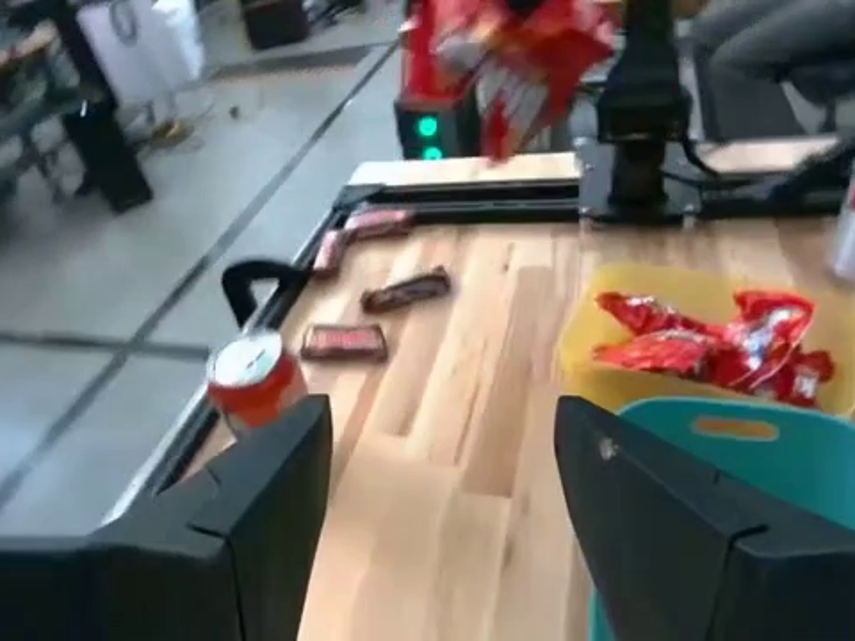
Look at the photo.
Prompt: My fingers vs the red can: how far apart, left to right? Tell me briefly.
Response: Roughly 10.9 cm to the left.

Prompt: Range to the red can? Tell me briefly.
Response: Around 39.0 cm.

